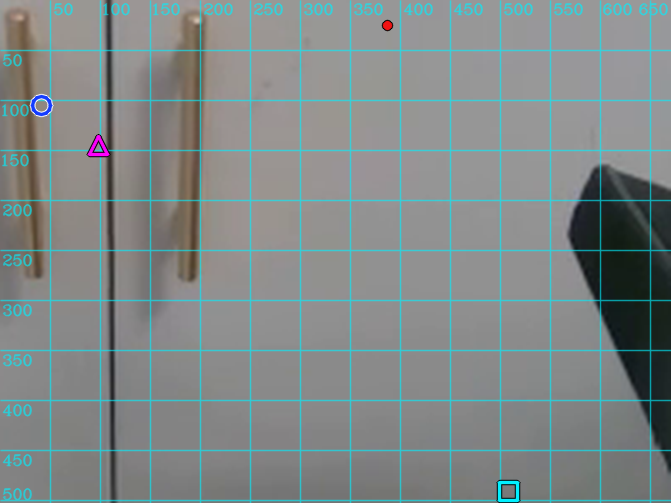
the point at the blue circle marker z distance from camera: 53 cm
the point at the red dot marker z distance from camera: 54 cm
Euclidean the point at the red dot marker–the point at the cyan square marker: 35 cm
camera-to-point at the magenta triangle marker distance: 55 cm
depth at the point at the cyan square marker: 75 cm
